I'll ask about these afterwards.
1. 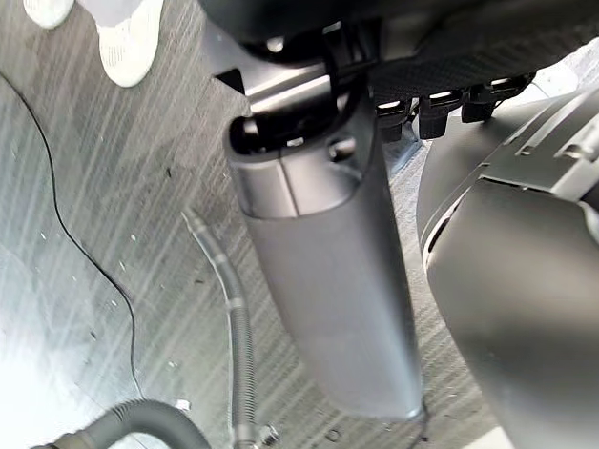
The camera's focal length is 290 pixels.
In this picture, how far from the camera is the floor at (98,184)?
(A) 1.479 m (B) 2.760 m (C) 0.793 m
(C)
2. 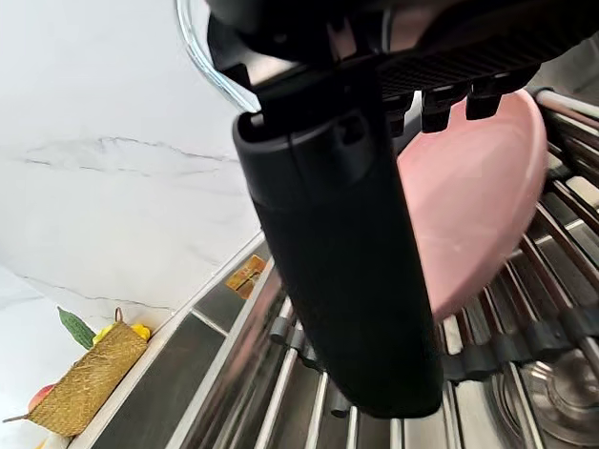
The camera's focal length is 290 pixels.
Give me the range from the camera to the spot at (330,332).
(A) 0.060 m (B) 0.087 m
(A)
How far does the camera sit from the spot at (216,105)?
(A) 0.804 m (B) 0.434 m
(B)
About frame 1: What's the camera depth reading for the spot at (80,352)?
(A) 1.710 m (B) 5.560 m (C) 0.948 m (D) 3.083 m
(C)
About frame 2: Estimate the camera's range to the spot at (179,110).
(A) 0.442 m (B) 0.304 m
(A)
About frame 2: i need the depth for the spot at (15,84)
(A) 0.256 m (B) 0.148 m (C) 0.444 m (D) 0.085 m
(C)
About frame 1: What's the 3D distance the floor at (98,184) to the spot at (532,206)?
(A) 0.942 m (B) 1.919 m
(A)
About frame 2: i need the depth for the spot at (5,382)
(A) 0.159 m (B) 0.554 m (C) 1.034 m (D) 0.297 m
(B)
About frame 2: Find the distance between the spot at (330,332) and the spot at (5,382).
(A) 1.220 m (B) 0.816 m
(B)
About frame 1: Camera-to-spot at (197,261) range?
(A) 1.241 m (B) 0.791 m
(B)
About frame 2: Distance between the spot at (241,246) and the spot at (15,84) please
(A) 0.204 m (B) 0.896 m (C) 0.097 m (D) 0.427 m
(D)
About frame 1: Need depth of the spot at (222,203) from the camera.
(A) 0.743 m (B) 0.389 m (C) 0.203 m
(A)
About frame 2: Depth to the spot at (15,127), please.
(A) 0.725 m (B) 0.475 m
(B)
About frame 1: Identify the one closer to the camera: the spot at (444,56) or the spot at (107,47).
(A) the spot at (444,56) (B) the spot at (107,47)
(A)
